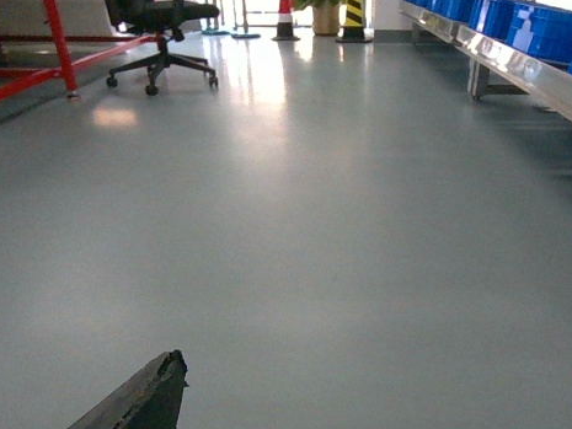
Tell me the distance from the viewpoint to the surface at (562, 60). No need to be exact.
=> about 1.55 meters
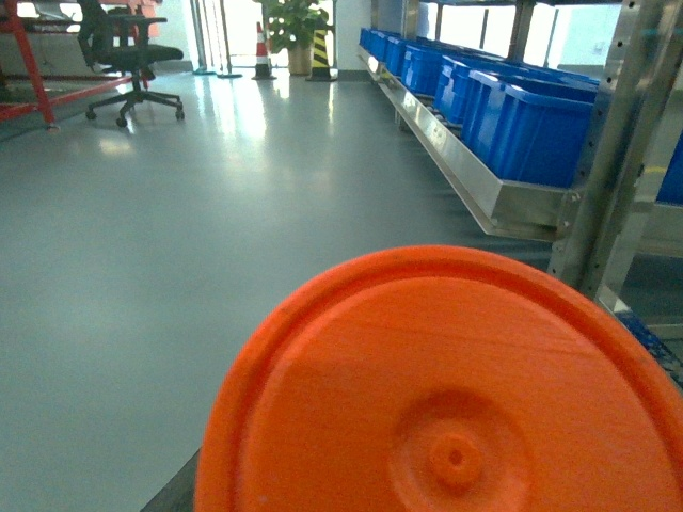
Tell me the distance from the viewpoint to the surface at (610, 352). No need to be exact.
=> about 0.08 meters
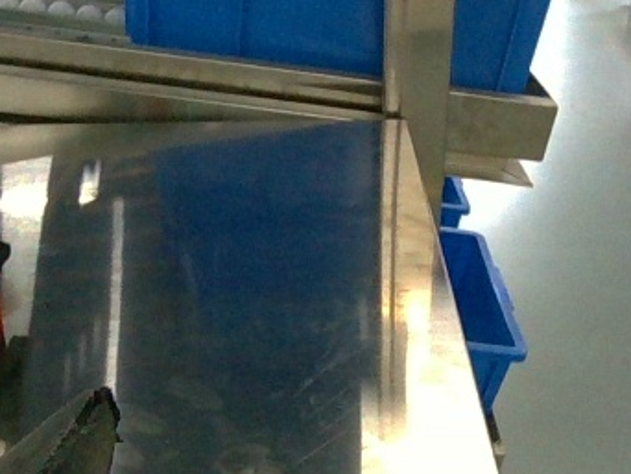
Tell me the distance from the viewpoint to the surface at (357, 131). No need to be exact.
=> about 0.74 meters
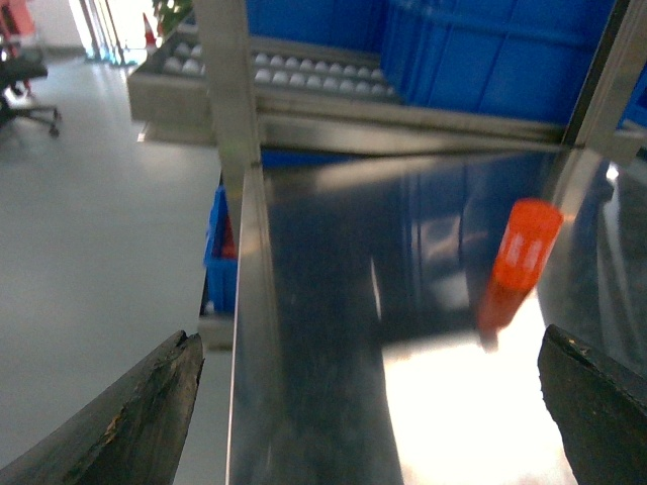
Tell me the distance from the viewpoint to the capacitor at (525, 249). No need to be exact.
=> about 0.40 meters
